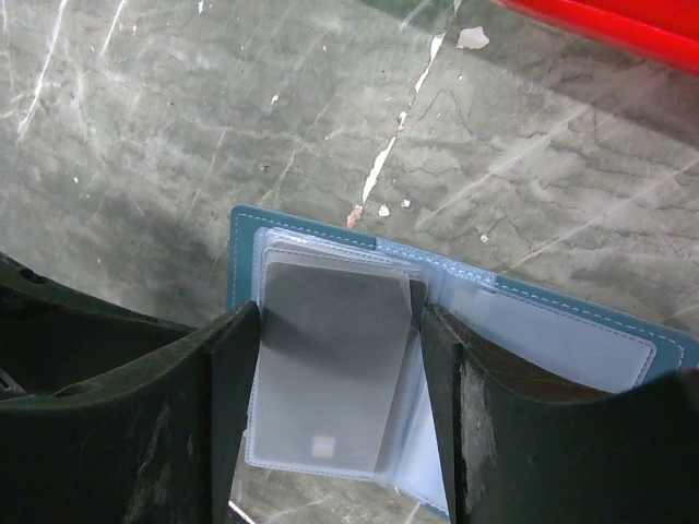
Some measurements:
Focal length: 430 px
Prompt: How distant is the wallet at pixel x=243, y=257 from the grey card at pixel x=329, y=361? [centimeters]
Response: around 5.7 centimeters

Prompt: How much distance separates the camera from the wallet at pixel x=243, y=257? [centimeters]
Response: around 17.4 centimeters

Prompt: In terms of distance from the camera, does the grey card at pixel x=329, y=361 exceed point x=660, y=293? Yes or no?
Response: yes

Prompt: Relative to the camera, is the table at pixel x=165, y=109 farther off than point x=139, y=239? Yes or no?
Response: no

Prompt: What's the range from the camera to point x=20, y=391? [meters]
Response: around 0.161 meters

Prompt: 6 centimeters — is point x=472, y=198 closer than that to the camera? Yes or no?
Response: no

